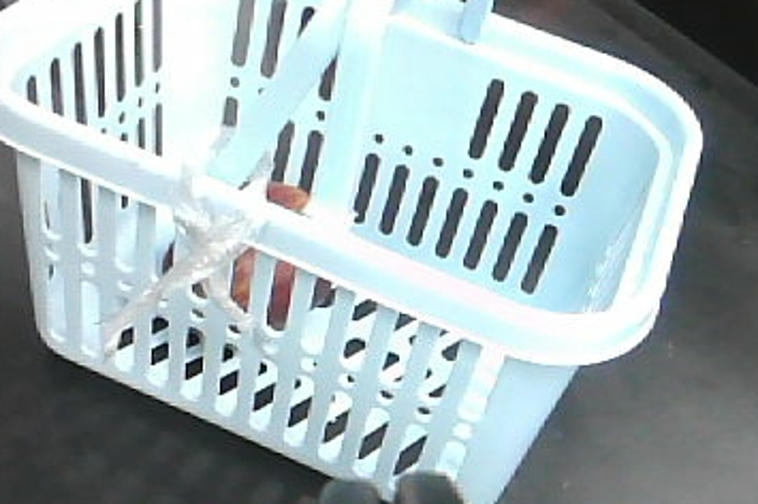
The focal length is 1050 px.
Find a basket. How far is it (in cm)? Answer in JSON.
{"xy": [7, 54], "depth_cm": 40.4}
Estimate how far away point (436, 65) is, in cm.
50.0
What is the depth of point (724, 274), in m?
0.64
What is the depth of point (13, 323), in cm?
49.5
